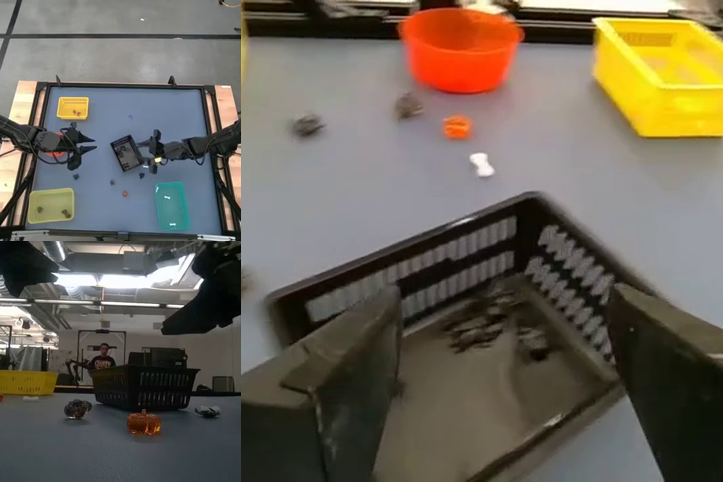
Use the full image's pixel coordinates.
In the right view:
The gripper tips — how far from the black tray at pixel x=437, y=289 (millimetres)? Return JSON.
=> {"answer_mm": 127}
